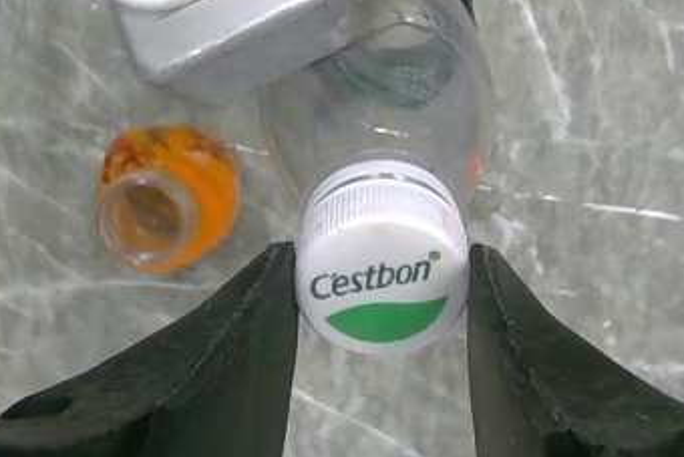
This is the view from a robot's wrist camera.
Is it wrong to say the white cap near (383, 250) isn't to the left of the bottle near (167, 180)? No
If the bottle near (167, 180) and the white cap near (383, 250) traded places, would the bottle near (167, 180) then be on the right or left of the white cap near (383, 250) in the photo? Right
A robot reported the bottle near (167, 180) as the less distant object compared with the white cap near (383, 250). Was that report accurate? No
